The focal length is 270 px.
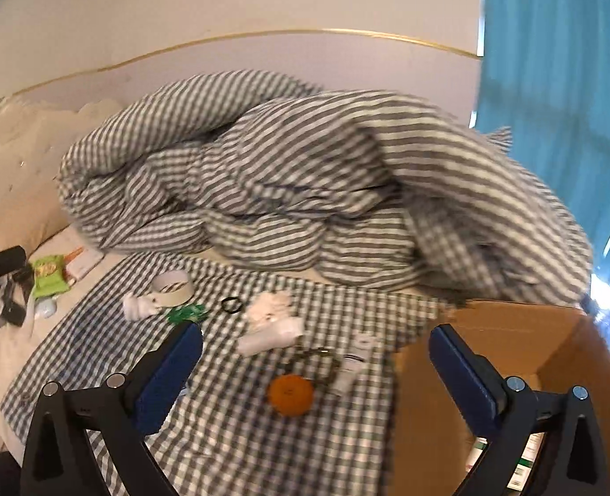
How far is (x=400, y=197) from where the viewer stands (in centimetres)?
45.8

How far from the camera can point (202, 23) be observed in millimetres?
985

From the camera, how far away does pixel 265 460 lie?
0.835 feet

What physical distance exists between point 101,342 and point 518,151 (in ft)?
5.887

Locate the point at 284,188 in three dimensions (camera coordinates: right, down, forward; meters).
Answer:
(-0.036, -0.104, 0.470)

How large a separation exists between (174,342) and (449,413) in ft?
0.709

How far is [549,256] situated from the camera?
239 millimetres

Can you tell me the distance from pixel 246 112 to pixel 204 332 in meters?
0.434

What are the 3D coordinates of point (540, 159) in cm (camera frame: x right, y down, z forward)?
(131.6, -49.5, 104.7)

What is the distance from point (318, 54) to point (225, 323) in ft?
3.858

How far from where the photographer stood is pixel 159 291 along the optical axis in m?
0.487

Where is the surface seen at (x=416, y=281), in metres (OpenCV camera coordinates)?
(0.206, 0.063, 0.474)

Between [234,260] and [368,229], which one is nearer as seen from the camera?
[368,229]

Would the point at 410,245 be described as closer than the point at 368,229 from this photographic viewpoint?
Yes

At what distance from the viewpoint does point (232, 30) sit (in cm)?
100.2

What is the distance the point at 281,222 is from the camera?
523mm

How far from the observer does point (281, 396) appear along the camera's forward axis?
30.3 centimetres

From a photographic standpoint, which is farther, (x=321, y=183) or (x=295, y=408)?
(x=321, y=183)

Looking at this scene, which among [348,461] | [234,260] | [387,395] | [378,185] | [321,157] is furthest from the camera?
[234,260]

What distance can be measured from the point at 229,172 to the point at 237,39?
1046 mm

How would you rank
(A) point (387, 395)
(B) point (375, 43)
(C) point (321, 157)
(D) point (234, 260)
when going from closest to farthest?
1. (A) point (387, 395)
2. (C) point (321, 157)
3. (D) point (234, 260)
4. (B) point (375, 43)

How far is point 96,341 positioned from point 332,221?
0.501 m

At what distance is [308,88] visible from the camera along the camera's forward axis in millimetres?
547
